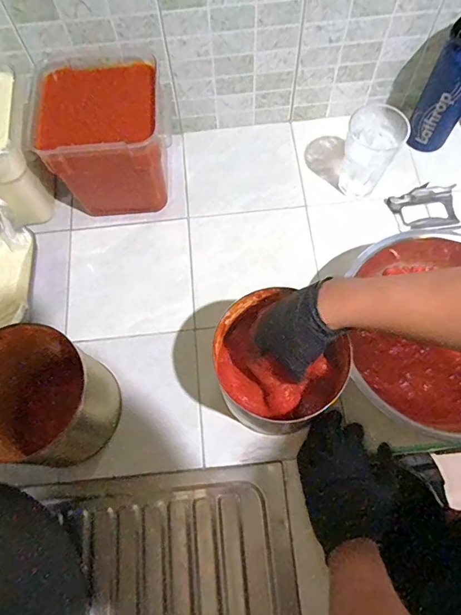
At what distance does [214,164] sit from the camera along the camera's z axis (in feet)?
2.520

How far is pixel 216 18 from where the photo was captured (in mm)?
600

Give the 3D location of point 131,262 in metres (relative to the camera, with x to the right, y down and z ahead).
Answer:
(-0.163, -0.074, 0.702)

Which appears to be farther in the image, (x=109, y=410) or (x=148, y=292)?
(x=148, y=292)

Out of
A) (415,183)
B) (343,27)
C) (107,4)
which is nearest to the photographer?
(107,4)

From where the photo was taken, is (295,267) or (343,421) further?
(295,267)

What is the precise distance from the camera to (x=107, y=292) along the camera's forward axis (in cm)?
68.4

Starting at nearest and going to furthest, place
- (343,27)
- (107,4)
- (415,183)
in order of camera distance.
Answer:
(107,4), (343,27), (415,183)

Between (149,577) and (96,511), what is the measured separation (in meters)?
0.109

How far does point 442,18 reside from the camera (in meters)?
0.635

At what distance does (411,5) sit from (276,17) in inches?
7.59

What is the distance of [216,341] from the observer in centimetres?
52.0

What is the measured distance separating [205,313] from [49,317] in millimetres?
241

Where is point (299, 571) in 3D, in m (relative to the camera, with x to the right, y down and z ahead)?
(0.086, 0.331, 0.538)

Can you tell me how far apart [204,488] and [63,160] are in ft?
1.584

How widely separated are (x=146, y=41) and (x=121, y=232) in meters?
0.284

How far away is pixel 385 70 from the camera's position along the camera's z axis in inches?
27.96

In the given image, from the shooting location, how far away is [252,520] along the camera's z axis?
1.857 ft

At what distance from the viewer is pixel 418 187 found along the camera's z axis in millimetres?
708

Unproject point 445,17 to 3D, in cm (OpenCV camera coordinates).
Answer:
(31.7, -42.9, 63.3)

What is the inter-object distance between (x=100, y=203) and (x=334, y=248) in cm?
39.3

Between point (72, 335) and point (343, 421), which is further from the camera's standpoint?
point (72, 335)

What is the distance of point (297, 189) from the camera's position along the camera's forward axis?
740mm
